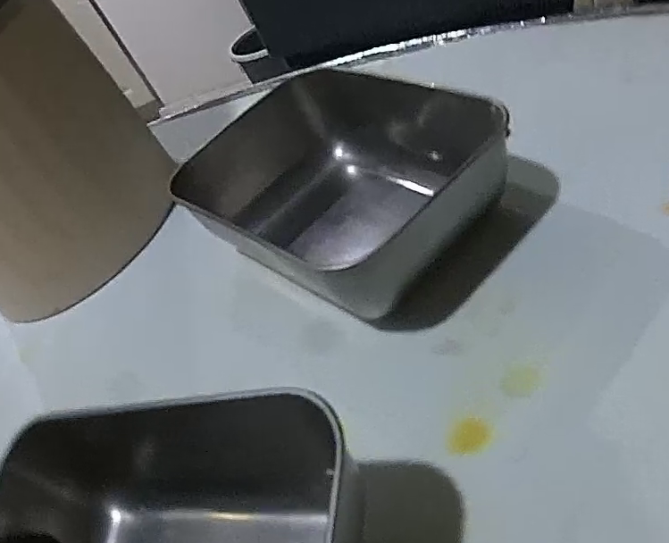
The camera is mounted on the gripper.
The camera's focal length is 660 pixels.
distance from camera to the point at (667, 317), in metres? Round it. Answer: Looks like 0.22 m.
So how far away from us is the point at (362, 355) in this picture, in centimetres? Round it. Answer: Approximately 26 cm.
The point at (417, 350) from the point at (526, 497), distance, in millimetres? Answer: About 75 mm apart.
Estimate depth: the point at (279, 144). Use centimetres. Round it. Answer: I'd estimate 33 cm.
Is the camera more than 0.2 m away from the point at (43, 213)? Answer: yes
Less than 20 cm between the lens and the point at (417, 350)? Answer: no
